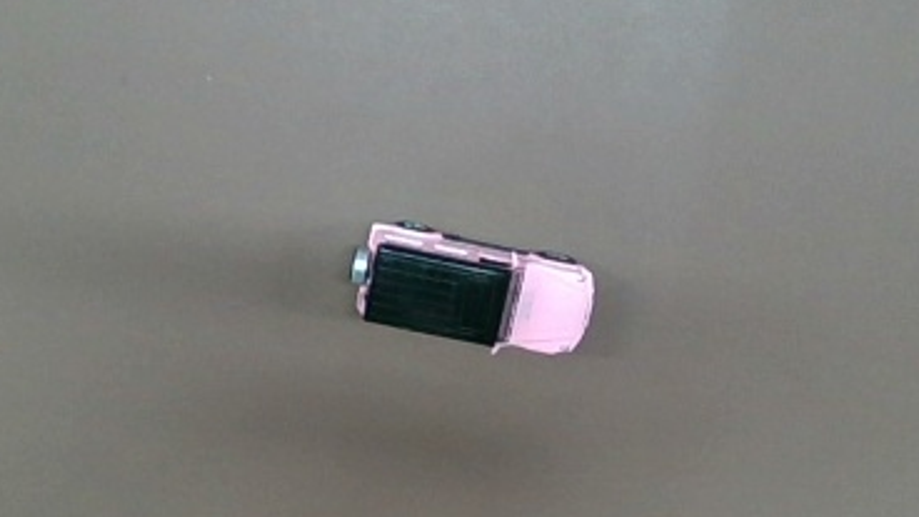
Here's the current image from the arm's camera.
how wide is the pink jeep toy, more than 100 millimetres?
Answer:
No
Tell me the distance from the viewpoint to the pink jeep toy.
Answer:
497 millimetres
